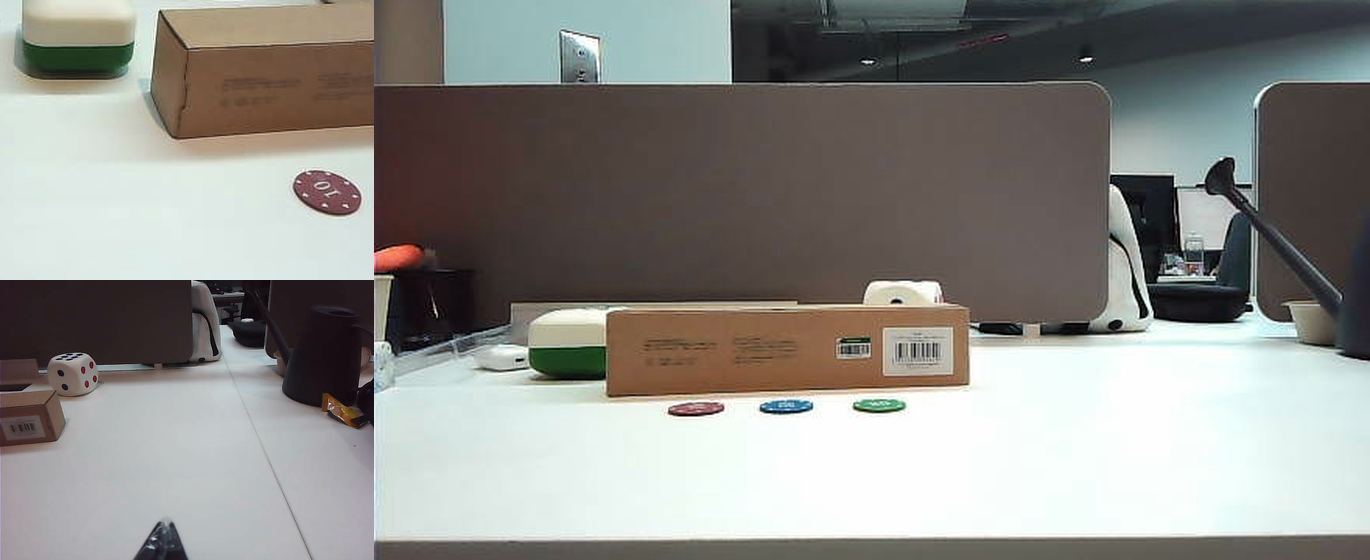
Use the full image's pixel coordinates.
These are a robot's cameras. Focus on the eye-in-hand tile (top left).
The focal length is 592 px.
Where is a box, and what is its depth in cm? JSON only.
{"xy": [334, 67], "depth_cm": 39.3}
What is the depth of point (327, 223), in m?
0.334
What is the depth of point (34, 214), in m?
0.328
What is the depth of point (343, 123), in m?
0.419
